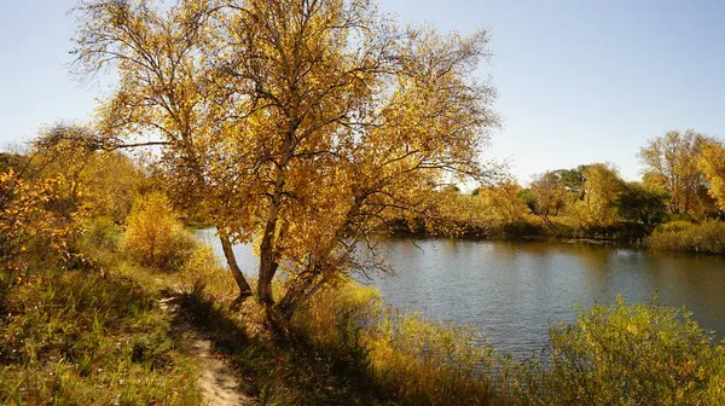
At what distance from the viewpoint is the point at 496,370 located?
11.9 metres

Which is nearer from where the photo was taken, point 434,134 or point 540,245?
point 434,134

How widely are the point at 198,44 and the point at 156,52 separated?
1478mm

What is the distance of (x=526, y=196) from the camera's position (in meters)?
62.1

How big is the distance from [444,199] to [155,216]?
10428 millimetres

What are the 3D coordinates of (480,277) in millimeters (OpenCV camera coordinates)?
(6923, 4367, 26281)

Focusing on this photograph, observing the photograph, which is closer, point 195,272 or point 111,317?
point 111,317

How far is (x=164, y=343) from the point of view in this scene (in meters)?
7.20

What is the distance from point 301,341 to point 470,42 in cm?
949

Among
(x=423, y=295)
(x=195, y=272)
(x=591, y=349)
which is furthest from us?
(x=423, y=295)

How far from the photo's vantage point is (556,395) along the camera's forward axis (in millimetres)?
8500

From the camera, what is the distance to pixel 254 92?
30.2 ft

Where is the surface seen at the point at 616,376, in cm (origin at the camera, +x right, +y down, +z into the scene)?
(439, 299, 771)

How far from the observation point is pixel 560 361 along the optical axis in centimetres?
888

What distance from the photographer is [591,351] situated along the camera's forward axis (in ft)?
29.6

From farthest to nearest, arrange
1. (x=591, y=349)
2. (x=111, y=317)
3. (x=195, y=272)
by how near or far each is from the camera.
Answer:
(x=195, y=272)
(x=591, y=349)
(x=111, y=317)

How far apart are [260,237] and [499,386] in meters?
7.30

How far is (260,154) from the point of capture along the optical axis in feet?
29.6

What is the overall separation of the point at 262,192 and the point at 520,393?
23.1 feet

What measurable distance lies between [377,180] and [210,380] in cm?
557

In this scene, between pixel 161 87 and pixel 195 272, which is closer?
pixel 161 87

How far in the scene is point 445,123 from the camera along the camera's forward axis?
1180 centimetres

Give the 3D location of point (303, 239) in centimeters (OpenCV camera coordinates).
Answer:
(-131, 83, 1002)
